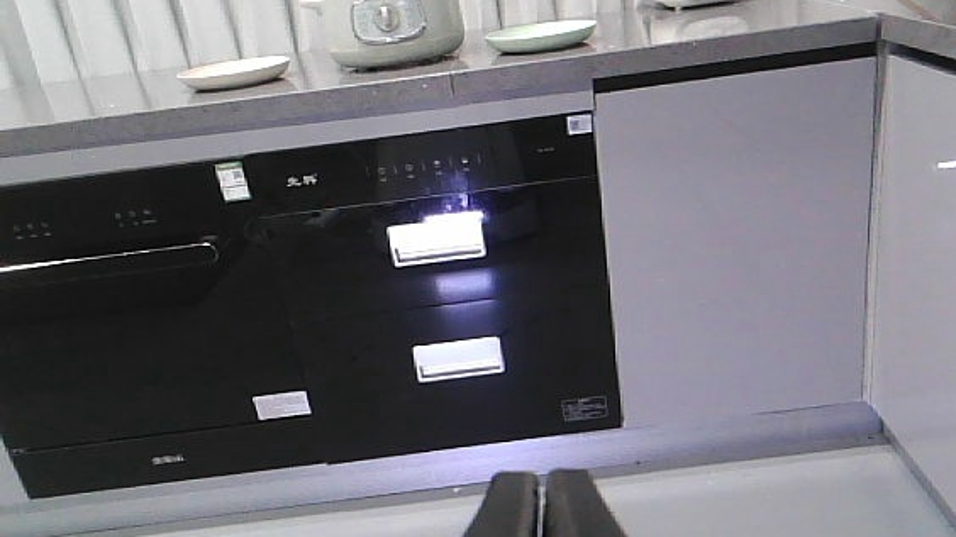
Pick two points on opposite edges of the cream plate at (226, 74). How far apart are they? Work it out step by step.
Physical span ≈ 17.4 cm
Edge pixels: (182, 80), (286, 67)
Span in the image = √((286 - 182)² + (80 - 67)²) = 105 px
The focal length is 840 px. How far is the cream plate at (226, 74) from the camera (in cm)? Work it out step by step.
Depth = focal length × physical span / span in the image = 840 × 17.4 / 105 = 139.2 cm
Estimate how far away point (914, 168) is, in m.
1.271
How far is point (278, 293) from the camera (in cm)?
150.3
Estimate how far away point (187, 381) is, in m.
1.570
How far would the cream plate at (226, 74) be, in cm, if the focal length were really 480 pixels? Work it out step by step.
Depth = focal length × physical span / span in the image = 480 × 17.4 / 105 = 79.5 cm
